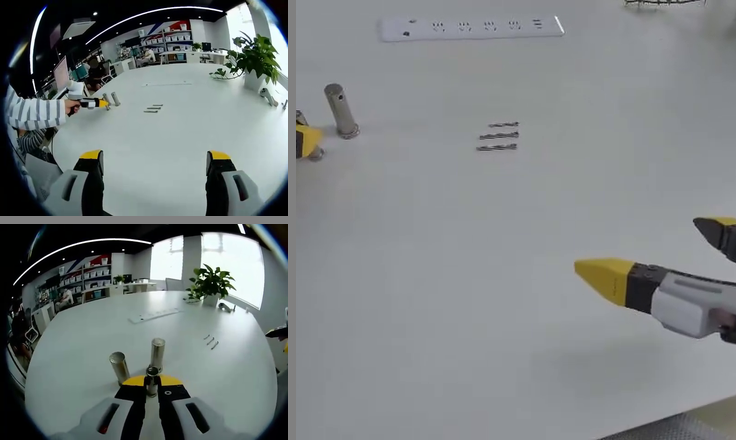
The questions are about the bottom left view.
distance the white power strip near <155, 315> to the potted plant near <212, 285> - 571 mm
point <125, 320> minus point <136, 339> depth - 87 mm
shallower of the potted plant near <212, 285> and the white power strip near <155, 315> - The white power strip
range point <136, 339> to point <219, 338> - 270 mm
viewer distance to point <226, 290> - 544 mm
more distant of point <78, 299> / point <219, 338> - Point <78, 299>
